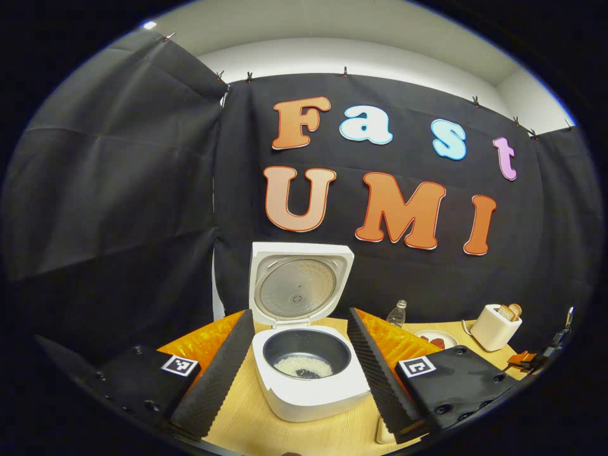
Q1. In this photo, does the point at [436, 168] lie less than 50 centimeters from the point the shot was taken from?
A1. no

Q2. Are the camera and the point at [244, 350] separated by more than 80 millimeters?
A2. yes

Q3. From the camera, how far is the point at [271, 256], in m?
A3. It's about 0.400 meters away.

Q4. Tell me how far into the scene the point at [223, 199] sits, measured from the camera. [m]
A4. That's 0.944 meters.

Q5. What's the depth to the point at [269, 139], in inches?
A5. That's 33.0 inches.

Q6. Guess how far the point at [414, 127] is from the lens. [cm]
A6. 66.8 centimeters.

